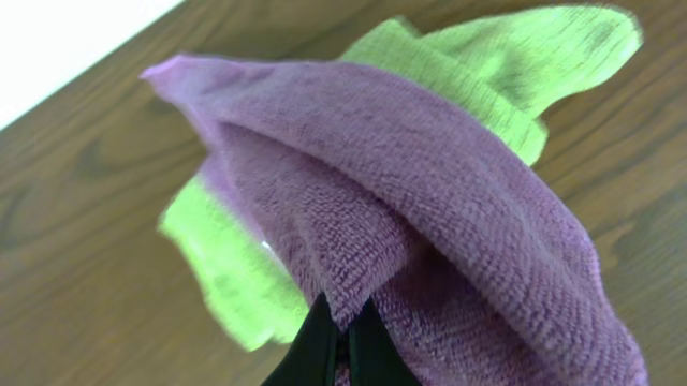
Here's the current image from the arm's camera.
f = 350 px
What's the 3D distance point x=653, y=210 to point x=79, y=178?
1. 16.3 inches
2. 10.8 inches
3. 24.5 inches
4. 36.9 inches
1. 16.3 inches
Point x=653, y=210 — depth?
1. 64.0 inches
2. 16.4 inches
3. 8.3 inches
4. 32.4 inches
3. 8.3 inches
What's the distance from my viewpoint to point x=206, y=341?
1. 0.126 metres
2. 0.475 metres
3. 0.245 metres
3. 0.245 metres
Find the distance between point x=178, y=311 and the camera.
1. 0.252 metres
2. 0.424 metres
1. 0.252 metres
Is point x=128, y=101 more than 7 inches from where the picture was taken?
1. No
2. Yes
2. Yes
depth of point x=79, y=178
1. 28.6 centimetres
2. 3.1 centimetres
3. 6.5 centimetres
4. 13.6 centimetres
1. 28.6 centimetres
